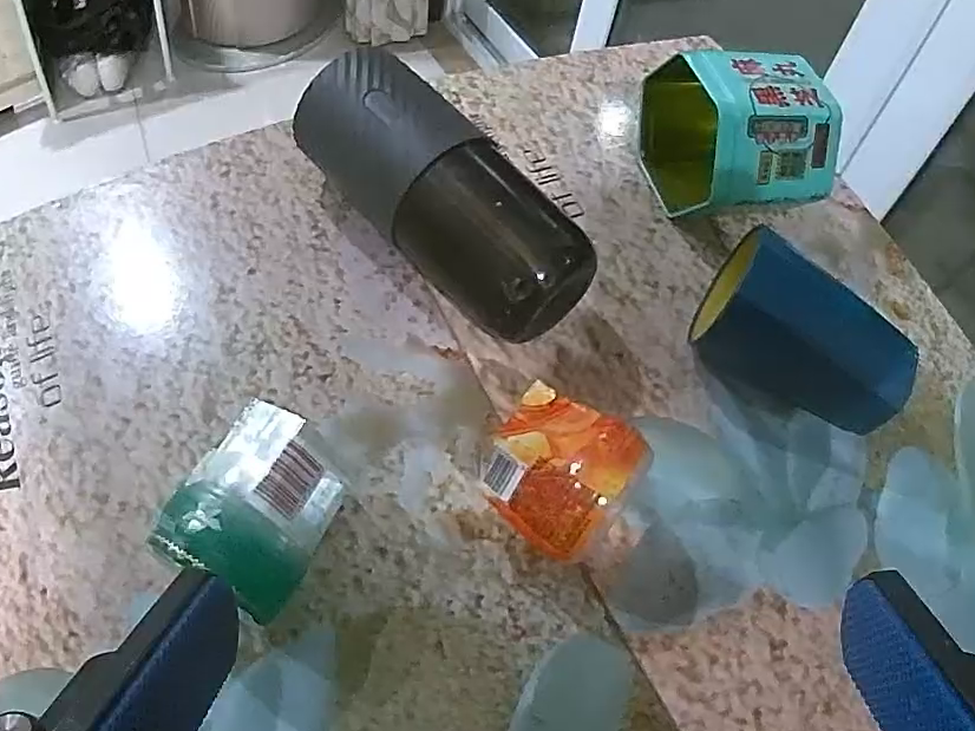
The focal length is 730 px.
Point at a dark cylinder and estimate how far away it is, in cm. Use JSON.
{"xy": [491, 242], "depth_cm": 32.9}
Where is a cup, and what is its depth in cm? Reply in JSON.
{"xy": [779, 327], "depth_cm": 33.7}
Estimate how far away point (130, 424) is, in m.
0.31
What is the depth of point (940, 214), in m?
0.81
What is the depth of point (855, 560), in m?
0.35
